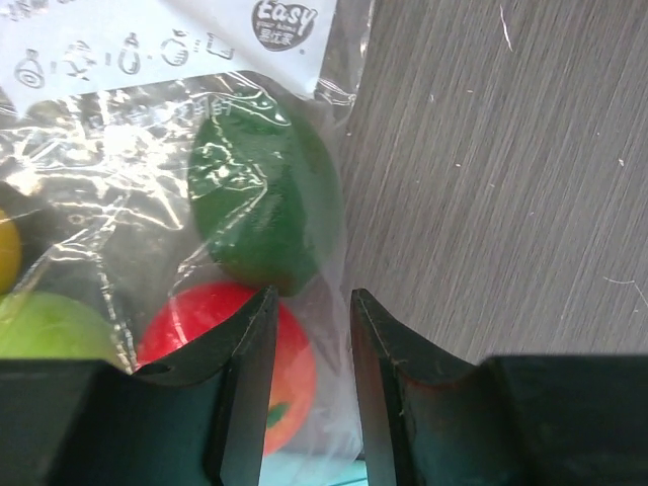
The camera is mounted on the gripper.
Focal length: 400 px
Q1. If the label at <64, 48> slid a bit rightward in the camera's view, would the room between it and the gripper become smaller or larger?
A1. Smaller

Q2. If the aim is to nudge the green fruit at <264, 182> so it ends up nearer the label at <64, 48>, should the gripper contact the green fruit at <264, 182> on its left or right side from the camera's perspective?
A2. Right

